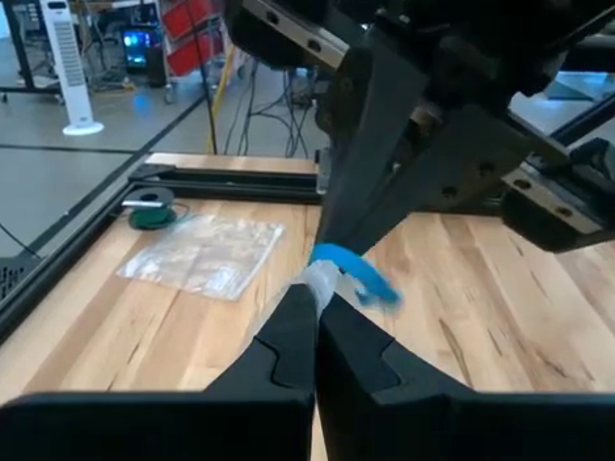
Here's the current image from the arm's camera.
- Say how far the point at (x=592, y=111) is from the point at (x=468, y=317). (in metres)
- approx. 0.331 metres
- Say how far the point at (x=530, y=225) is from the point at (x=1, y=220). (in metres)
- approx. 2.366 metres
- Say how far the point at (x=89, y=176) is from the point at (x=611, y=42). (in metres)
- approx. 2.434 metres
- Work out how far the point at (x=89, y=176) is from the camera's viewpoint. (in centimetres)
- approx. 241.2 centimetres
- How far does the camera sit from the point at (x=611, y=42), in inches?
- approx. 32.6 inches
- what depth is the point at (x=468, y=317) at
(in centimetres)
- approx. 44.5 centimetres
